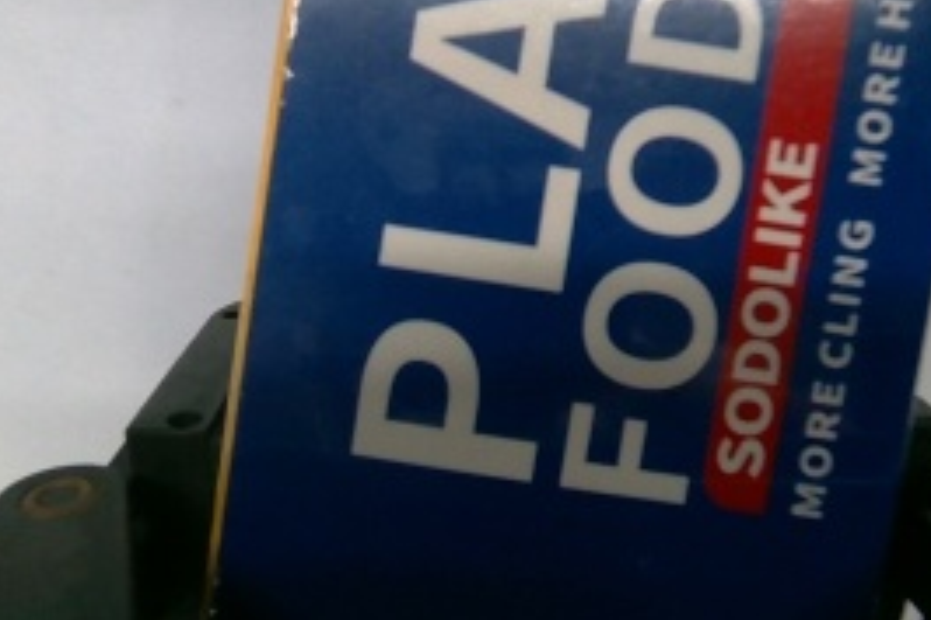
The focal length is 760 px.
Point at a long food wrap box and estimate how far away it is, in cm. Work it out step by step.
Pixel: (621, 99)
Edges: (257, 243), (923, 335)
Size in the image = √((923 − 257)² + (335 − 243)²) = 672 px
Physical size ≈ 4.4 cm
Distance = focal length × physical size ÷ size in the image = 760 × 4.4 ÷ 672 = 5.0 cm
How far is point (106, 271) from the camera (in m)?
0.110
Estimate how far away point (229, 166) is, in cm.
10.9
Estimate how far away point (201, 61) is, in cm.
10.8
